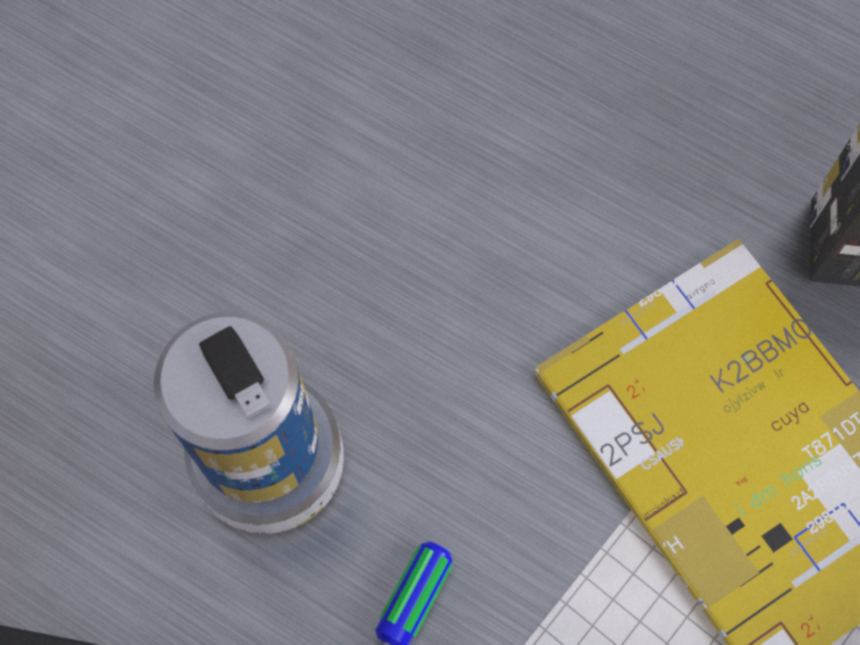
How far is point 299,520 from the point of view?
2.387ft

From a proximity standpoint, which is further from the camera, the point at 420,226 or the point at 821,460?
the point at 420,226

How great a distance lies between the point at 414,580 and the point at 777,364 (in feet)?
0.790

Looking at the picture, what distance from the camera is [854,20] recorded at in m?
0.849

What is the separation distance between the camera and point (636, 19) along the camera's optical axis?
0.850 meters

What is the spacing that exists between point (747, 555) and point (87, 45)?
50.7 centimetres

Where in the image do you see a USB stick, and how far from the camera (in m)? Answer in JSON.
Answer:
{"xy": [236, 370], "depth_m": 0.601}

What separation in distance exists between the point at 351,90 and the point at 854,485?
0.380 metres

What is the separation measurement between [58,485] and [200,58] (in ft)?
0.922

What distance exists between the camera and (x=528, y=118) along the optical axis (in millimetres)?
827

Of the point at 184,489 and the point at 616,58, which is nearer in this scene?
the point at 184,489

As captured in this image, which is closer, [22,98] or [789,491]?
[789,491]

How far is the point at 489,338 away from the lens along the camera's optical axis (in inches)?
30.66

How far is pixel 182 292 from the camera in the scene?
2.589 feet

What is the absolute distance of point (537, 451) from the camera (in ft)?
2.480

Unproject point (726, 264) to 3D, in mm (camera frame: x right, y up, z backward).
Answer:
(174, 34, -782)

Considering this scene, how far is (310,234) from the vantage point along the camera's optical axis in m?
0.801

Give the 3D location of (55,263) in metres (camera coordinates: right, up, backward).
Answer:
(-0.223, 0.035, -0.795)
